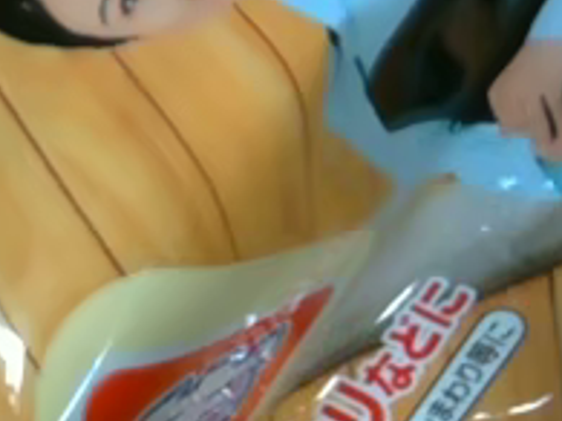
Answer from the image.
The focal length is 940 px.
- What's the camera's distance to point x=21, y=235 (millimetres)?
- 68 millimetres
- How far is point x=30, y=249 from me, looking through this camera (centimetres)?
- 6.8 centimetres
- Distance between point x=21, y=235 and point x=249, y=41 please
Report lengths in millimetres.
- 23 millimetres
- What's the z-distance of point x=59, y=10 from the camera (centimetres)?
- 7.2 centimetres
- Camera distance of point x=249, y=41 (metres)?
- 0.075 metres
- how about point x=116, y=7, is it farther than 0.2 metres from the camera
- no
